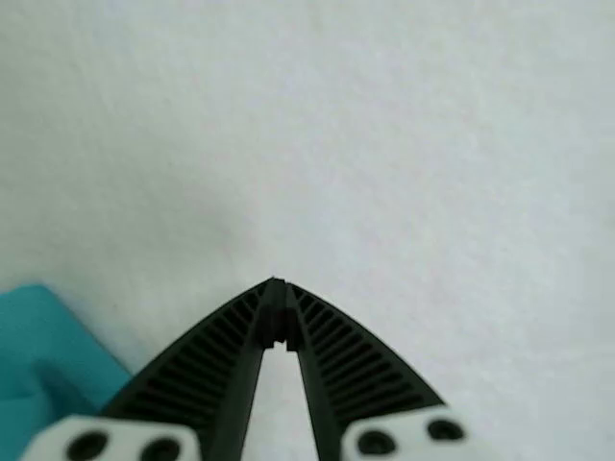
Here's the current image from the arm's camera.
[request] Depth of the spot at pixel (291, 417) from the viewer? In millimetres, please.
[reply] 168
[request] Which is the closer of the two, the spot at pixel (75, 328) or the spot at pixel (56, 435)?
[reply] spot at pixel (56, 435)
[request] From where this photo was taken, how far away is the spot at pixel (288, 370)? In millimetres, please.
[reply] 162
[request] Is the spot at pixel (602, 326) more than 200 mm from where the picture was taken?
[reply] no
